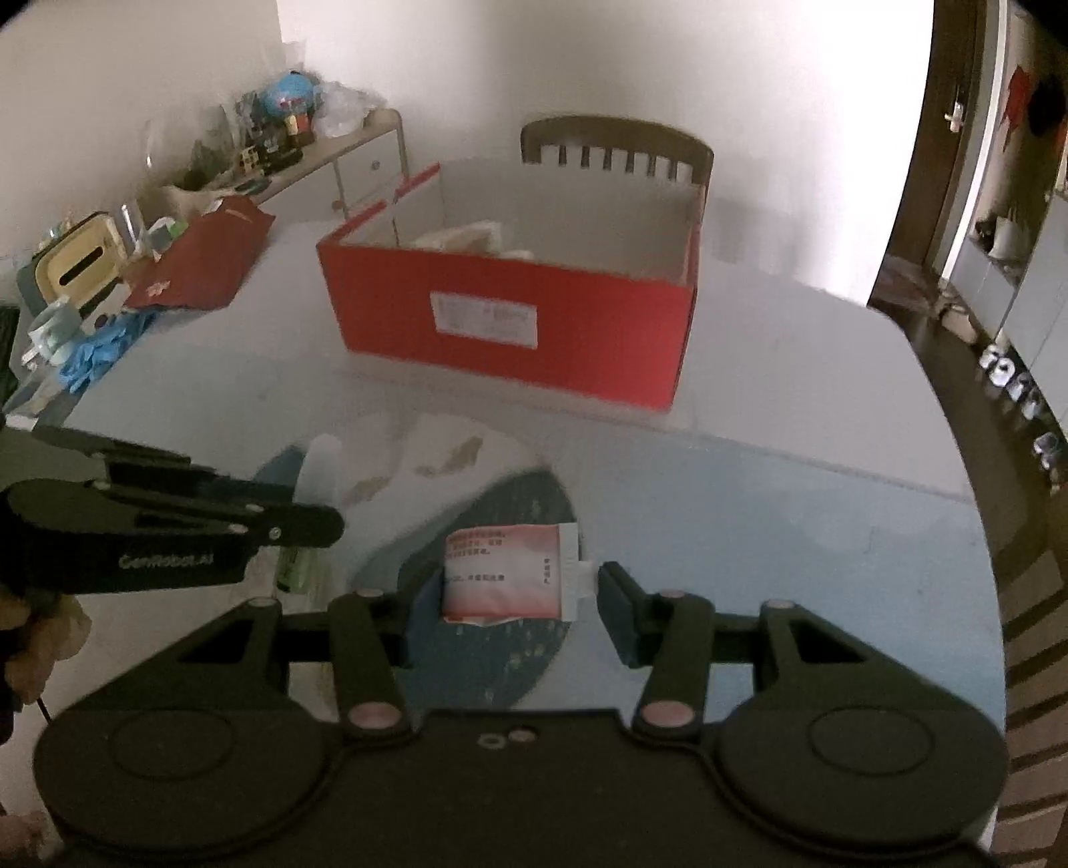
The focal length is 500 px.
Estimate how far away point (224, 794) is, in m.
0.036
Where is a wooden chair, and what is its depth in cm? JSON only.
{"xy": [617, 151], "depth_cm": 100.7}
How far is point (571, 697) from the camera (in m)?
0.226
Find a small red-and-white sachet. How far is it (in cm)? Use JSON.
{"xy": [506, 570], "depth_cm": 13.3}
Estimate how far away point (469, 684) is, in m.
0.233
